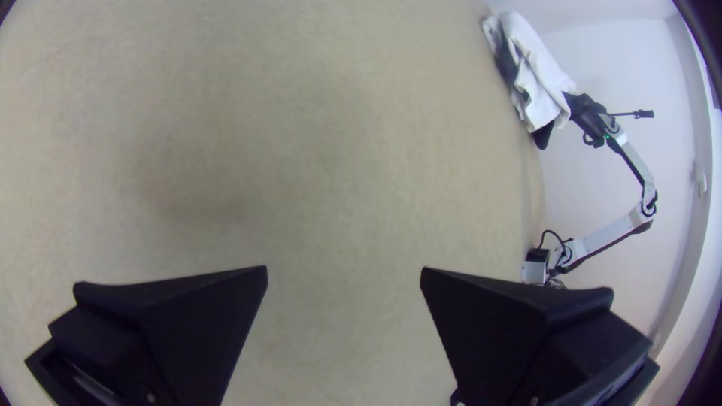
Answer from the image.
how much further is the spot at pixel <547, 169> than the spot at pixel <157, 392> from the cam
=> By about 644 millimetres.
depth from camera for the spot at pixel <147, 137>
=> Maybe 123 millimetres.
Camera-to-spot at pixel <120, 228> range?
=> Maybe 114 millimetres.
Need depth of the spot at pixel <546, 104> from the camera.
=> Somewhere near 418 millimetres.
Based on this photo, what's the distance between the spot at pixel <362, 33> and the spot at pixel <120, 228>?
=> About 264 millimetres.
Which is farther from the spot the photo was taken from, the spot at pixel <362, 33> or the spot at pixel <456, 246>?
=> I think the spot at pixel <456, 246>.
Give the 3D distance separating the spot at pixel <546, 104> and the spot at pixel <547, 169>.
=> Just about 370 millimetres.
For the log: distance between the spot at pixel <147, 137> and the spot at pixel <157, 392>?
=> approx 145 millimetres
